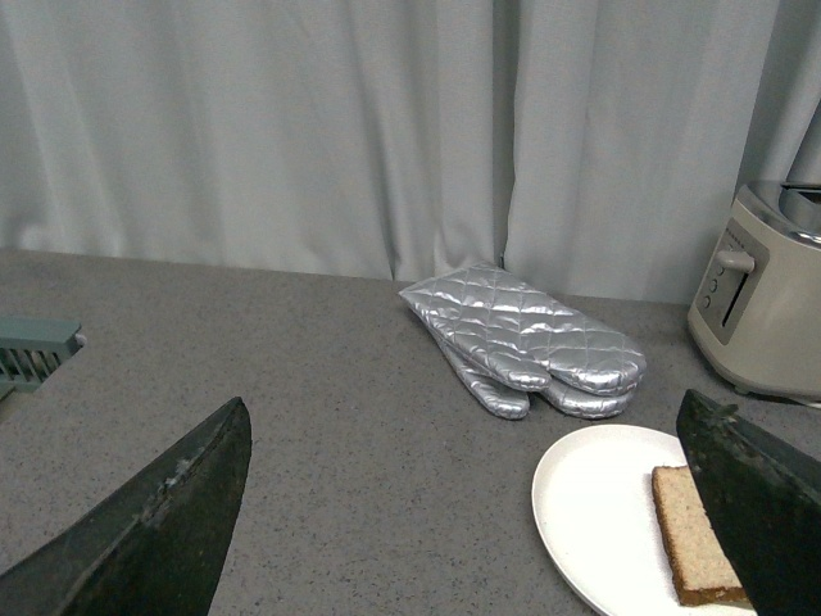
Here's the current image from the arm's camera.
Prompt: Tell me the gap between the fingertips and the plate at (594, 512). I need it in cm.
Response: 37.0 cm

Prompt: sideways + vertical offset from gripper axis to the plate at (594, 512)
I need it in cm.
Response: right: 14.0 cm and down: 27.9 cm

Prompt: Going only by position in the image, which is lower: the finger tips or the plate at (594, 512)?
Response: the plate at (594, 512)

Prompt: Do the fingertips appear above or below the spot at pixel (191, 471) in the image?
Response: above

